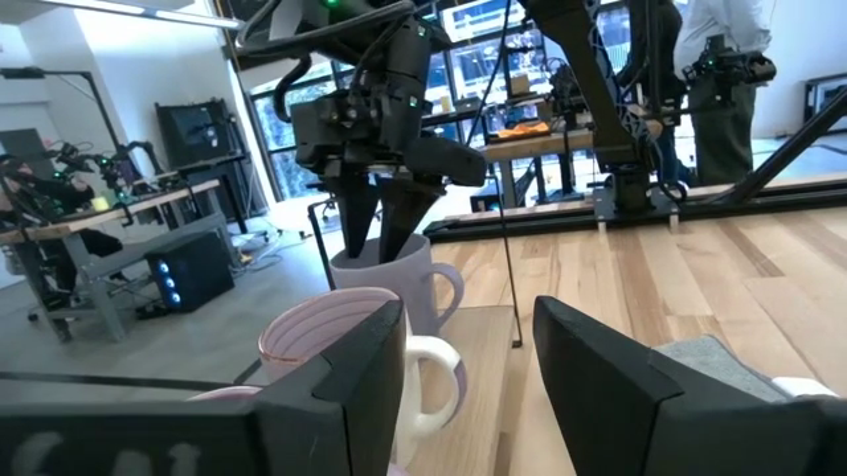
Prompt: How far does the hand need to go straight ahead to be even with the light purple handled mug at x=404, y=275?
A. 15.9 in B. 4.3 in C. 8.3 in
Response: C

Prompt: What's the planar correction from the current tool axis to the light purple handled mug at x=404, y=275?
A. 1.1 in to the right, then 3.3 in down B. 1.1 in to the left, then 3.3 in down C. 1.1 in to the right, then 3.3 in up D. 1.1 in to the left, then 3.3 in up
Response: B

